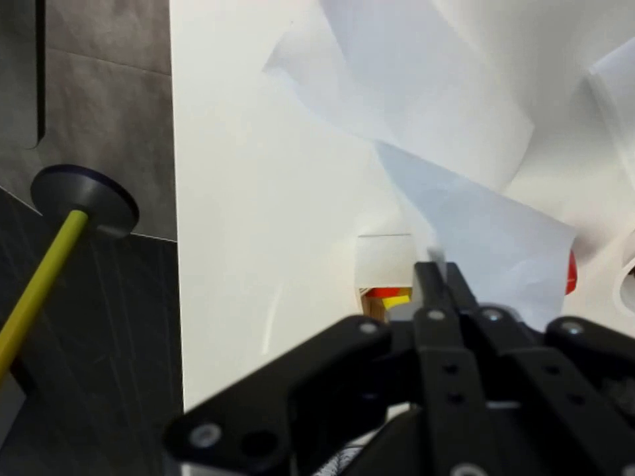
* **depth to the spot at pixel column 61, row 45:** 139 centimetres
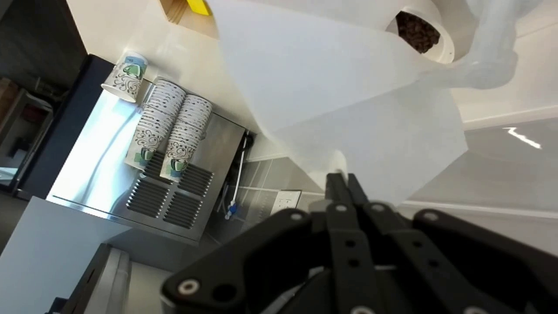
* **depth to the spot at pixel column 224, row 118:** 118 centimetres
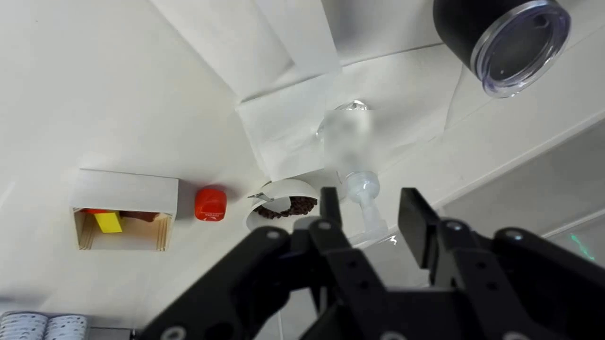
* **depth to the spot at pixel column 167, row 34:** 36 centimetres
